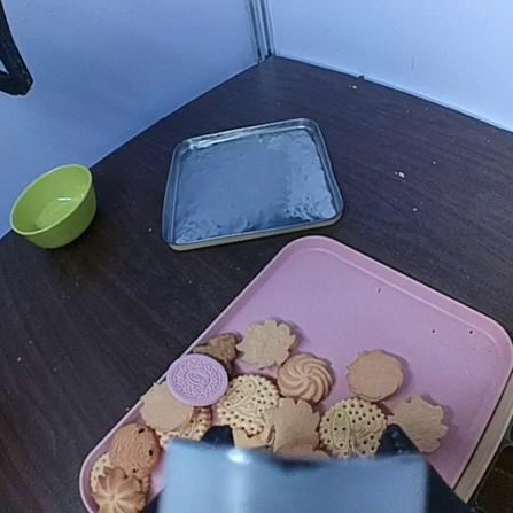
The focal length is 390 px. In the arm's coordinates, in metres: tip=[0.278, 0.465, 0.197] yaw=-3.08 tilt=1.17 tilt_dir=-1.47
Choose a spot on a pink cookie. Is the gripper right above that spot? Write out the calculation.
Pink cookie: pixel (196, 378)
Spot straight below the gripper: (331, 497)
Offset right in the image ~ -0.091 m
Offset up in the image ~ 0.082 m
Image right, in the arm's axes = (cos(yaw), sin(yaw)) = (cos(-3.08), sin(-3.08)) = (-0.998, -0.062)
Image up, in the arm's axes = (-sin(yaw), cos(yaw)) = (0.062, -0.998)
Move = offset right * image right + offset up * image up = -0.091 * (-0.998, -0.062) + 0.082 * (0.062, -0.998) = (0.096, -0.076) m
Target = tip + move = (0.278, 0.465) + (0.096, -0.076) = (0.374, 0.389) m
Length of the move = sqrt(0.096**2 + (-0.076)**2) = 0.122 m
Lined up (within 0.02 m)? 0.122 >= 0.02, so no
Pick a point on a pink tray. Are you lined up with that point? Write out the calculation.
Pink tray: pixel (347, 305)
Spot straight below the gripper: (331, 497)
Offset right in the image ~ 0.020 m
Offset up in the image ~ 0.152 m
Image right, in the arm's axes = (cos(yaw), sin(yaw)) = (cos(-3.08), sin(-3.08)) = (-0.998, -0.062)
Image up, in the arm's axes = (-sin(yaw), cos(yaw)) = (0.062, -0.998)
Move = offset right * image right + offset up * image up = 0.020 * (-0.998, -0.062) + 0.152 * (0.062, -0.998) = (-0.011, -0.153) m
Target = tip + move = (0.278, 0.465) + (-0.011, -0.153) = (0.267, 0.312) m
Length of the move = sqrt((-0.011)**2 + (-0.153)**2) = 0.153 m
Lined up (within 0.02 m)? 0.153 >= 0.02, so no
